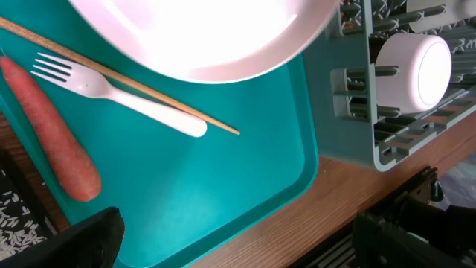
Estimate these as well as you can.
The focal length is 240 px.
If you convert top-origin pixel y to y-up coordinates using y' = height - y, which has the larger y', the chopstick at pixel column 13, row 28 or the carrot at pixel column 75, row 170?
The chopstick
Turning the picture 90 degrees anticlockwise into portrait, which half would hold the chopstick at pixel column 13, row 28, the top or bottom?
Bottom
If the gripper must move toward the carrot at pixel column 75, row 170, should it shift right or left in this view?
Left
Turning the photo upside down by flipping it top to bottom, on which side would the carrot at pixel column 75, row 170 appear, left or right?
Left
Which side of the frame should the arm head for if it wants to touch the chopstick at pixel column 13, row 28: left or right?
Left
